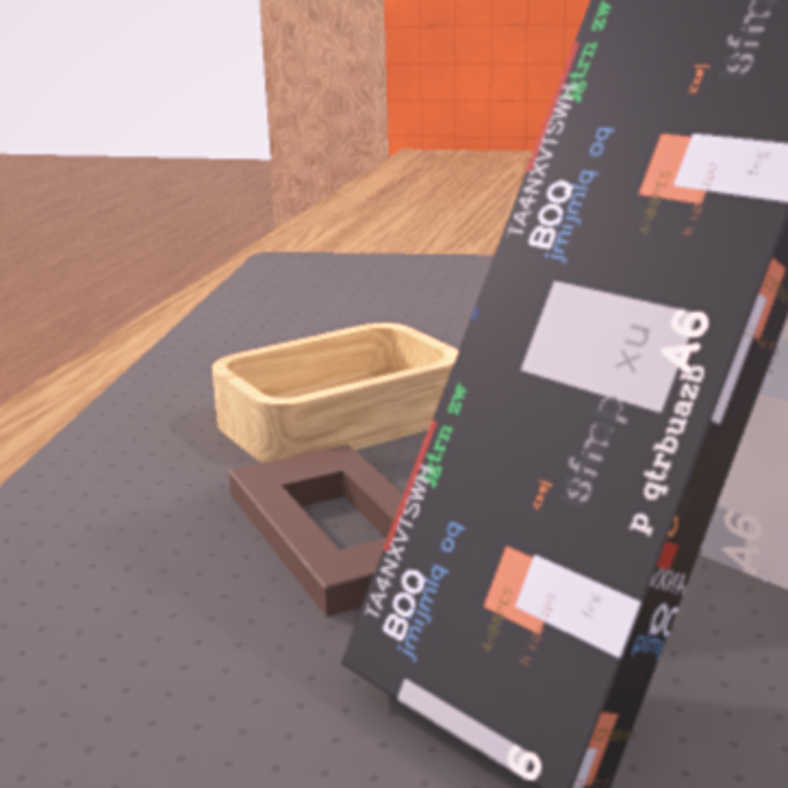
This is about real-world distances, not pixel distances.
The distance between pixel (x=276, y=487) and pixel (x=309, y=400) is 40 millimetres.
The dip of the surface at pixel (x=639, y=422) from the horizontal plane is 58 degrees.
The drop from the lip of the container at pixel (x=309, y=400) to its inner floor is 18 millimetres.
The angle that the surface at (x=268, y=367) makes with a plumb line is 0 degrees.
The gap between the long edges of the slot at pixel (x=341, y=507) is 21 millimetres.
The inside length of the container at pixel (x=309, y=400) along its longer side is 73 millimetres.
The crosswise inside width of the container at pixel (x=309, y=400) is 47 millimetres.
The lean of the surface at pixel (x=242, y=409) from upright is 1 degree.
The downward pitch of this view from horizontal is 22 degrees.
